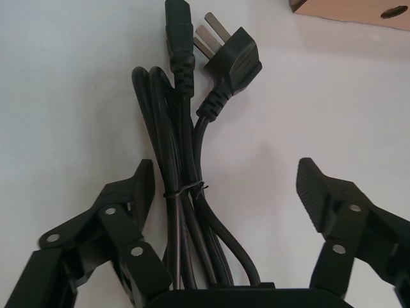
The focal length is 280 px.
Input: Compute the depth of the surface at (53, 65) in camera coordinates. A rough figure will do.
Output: Roughly 16 cm from the viewpoint.
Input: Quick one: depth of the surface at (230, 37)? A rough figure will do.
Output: Around 17 cm.
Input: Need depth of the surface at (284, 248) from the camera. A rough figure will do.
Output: 20 cm.
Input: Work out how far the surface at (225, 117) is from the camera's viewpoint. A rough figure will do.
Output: Looks like 19 cm.
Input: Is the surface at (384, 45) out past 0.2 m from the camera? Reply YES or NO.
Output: YES
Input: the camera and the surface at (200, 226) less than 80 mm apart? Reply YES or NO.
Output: NO
